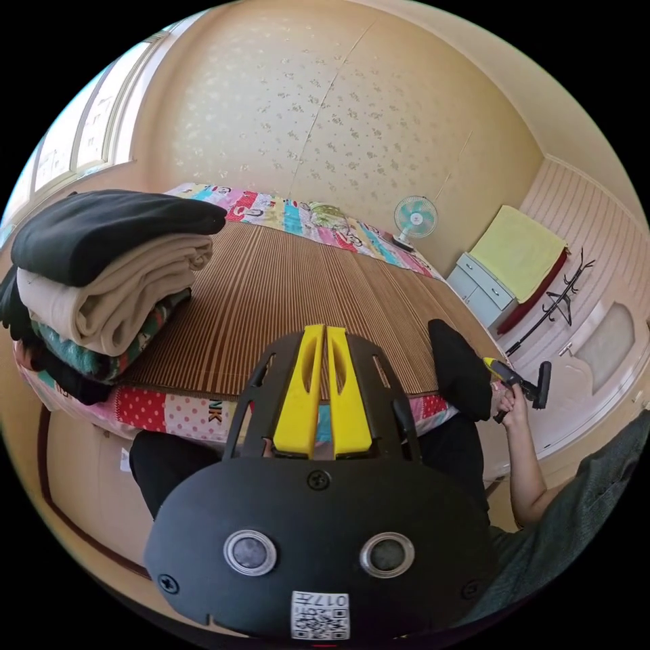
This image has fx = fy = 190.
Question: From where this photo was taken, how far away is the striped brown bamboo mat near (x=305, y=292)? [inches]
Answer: 24.7 inches

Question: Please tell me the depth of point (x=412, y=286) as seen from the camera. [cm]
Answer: 102.4 centimetres

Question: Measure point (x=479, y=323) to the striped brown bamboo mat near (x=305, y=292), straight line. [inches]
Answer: 45.6 inches

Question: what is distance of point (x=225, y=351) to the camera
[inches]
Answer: 14.7 inches

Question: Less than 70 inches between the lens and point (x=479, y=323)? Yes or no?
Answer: yes

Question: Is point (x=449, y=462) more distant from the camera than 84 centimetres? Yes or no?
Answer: no

